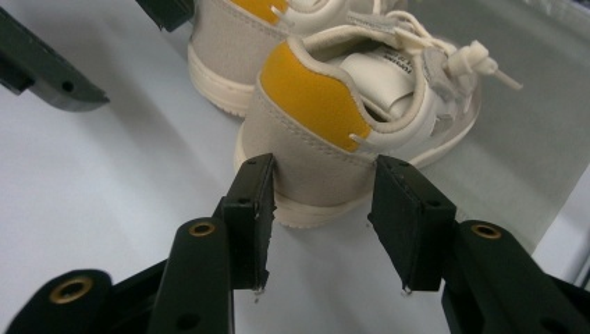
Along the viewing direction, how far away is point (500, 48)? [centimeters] 23.4
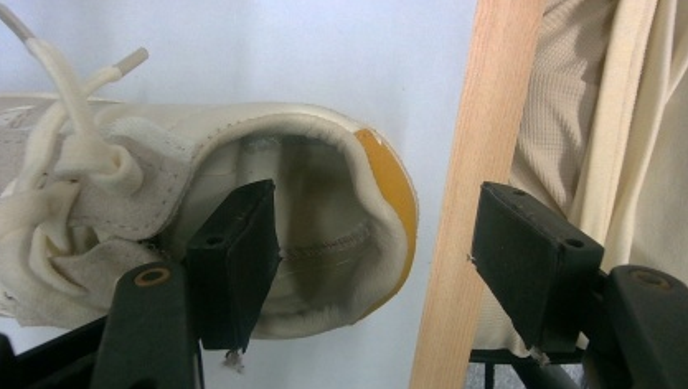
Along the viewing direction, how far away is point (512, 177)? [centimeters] 24.0
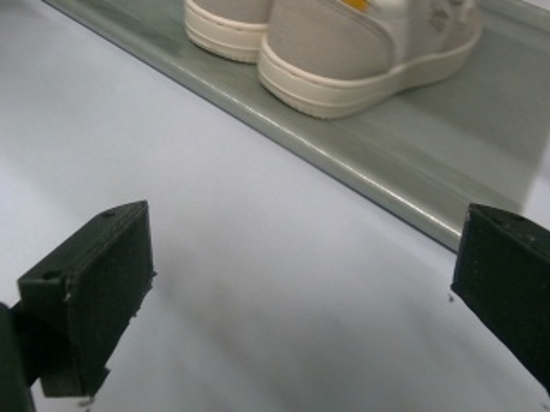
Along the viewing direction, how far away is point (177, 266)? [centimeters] 12.7
